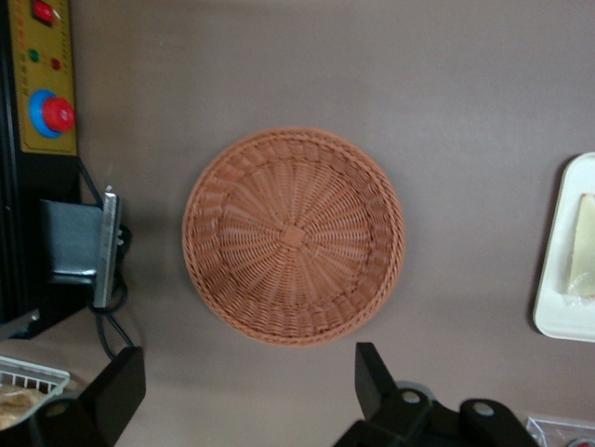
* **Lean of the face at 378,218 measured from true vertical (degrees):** 28
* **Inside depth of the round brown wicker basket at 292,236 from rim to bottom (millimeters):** 47
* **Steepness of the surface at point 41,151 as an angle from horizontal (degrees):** 87
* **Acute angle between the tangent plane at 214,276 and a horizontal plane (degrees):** 55
